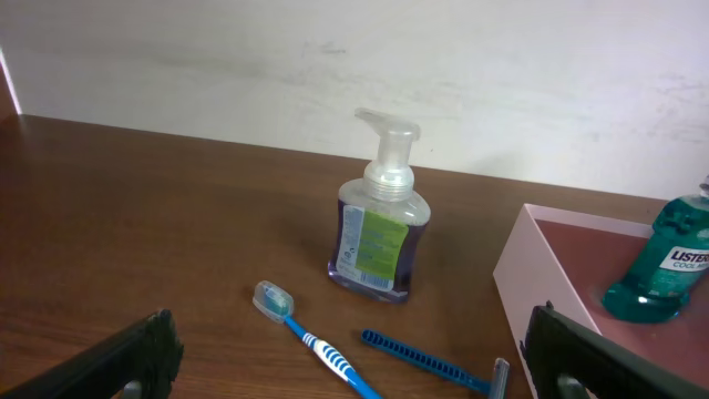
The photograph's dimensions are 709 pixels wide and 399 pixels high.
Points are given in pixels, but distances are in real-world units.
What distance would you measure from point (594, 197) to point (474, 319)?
0.44 m

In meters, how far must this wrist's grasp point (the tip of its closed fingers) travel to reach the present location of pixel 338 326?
0.23

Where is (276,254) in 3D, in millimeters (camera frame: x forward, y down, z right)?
(381, 57, -84)

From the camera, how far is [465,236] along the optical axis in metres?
0.46

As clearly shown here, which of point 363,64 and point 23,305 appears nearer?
point 23,305

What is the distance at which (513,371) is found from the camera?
29.1 cm

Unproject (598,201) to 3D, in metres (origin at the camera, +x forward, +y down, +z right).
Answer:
(0.614, 0.001, 0.418)

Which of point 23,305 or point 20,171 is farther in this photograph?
point 20,171

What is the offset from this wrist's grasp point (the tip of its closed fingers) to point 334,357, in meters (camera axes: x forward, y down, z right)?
(0.171, 0.083, -0.015)

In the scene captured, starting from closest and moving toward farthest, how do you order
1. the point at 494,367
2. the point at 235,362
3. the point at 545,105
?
the point at 235,362 → the point at 494,367 → the point at 545,105

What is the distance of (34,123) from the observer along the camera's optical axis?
0.58 m

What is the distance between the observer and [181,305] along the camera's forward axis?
305 millimetres

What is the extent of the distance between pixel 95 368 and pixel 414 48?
0.56m

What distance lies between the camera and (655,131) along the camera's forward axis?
59.7cm

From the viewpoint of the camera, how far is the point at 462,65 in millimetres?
551

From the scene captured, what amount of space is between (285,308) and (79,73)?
0.55m

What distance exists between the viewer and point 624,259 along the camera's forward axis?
35.8 centimetres

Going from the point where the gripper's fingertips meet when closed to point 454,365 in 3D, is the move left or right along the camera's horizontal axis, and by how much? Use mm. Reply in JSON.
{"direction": "right", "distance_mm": 81}

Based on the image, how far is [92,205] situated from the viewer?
0.41m

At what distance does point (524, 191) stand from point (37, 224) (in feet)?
2.18

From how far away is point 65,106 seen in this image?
0.60 meters

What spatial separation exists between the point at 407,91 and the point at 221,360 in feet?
1.52

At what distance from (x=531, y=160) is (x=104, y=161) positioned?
67.4 centimetres

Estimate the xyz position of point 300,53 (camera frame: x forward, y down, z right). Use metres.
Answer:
(0.548, -0.224, -0.085)

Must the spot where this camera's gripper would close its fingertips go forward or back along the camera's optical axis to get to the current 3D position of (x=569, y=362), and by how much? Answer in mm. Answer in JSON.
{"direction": "back", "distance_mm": 19}

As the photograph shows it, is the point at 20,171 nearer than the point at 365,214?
No

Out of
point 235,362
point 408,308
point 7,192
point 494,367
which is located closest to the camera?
point 235,362
